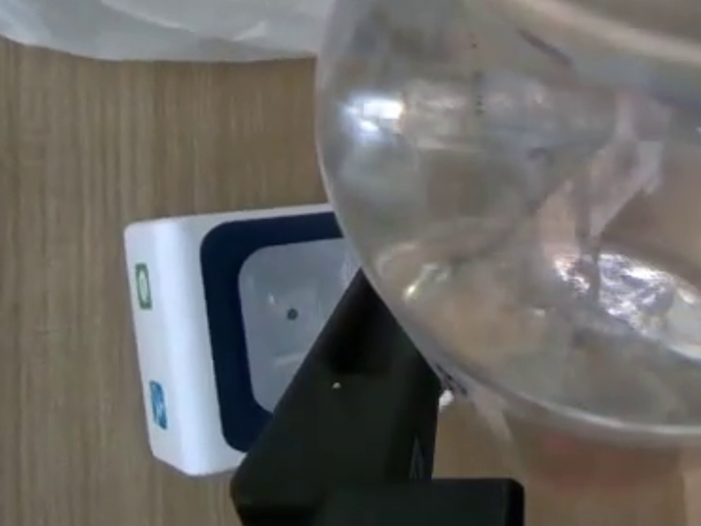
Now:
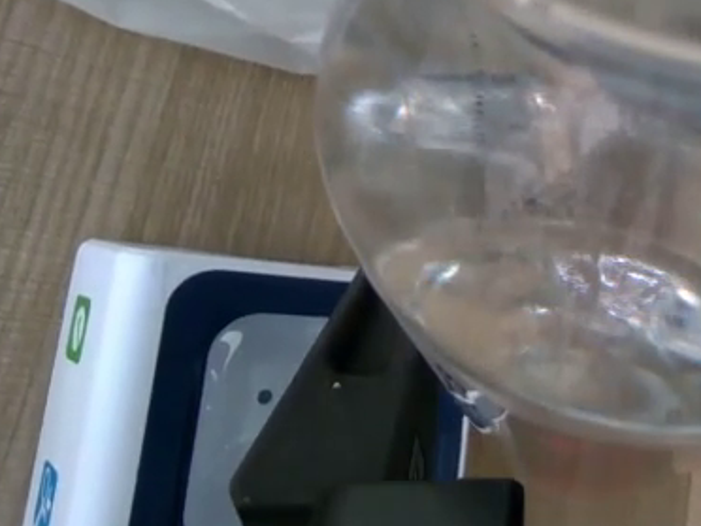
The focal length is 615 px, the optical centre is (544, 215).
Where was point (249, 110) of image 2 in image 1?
[219, 101]
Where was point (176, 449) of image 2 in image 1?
[234, 348]
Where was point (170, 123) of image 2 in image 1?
[162, 125]
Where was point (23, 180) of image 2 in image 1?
[69, 192]
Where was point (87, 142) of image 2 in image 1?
[105, 154]
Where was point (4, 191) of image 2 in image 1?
[59, 203]
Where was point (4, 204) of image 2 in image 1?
[62, 213]
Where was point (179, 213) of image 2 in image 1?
[190, 191]
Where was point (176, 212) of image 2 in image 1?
[187, 191]
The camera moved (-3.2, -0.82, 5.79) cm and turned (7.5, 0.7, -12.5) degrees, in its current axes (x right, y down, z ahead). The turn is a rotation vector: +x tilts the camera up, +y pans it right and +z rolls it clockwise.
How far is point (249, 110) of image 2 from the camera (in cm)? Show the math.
In image 1: (219, 101)
Lens distortion: small
Without the rotation = (219, 101) rotated by (-7.5, -0.7, 12.5) degrees = (240, 115)
Parallax in x = 240 - 249 = -9 px, too small to triangulate
Depth: about 21.9 cm
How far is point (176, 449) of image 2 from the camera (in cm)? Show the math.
In image 1: (234, 348)
Lens distortion: small
Without the rotation = (234, 348) rotated by (-7.5, -0.7, 12.5) degrees = (184, 361)
Parallax in y = 361 - 449 = -88 px
Pixels from centre = 361 - 215 = 146 px
Depth = (focal length * move down - pixels from centre * move ahead) / parallax = (615 * (-0.82) - 146 * 5.79) / (-88) = (-504.3 - 845.34) / (-88) = -1349.64 / (-88) = 15.3 cm
